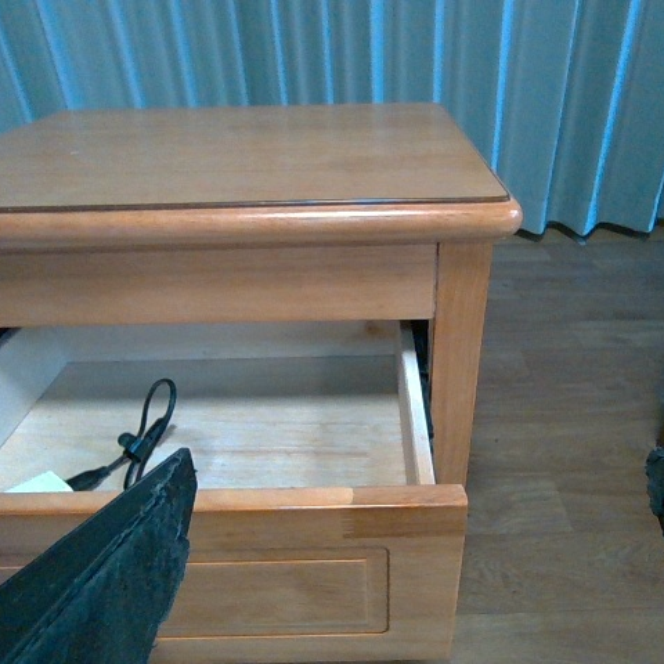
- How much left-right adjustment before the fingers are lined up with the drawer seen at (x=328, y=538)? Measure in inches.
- Best guess: 1.1 inches to the left.
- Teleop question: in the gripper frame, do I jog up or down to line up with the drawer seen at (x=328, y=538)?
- You'd move down.
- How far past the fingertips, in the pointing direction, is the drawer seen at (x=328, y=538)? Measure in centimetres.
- Approximately 11.5 centimetres.
